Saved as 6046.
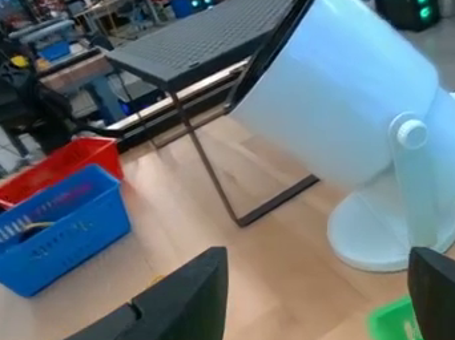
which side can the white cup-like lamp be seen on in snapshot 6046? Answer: right
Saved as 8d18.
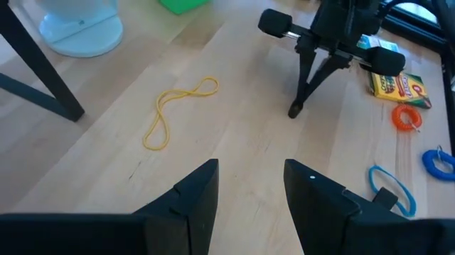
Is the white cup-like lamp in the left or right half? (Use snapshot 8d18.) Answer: left
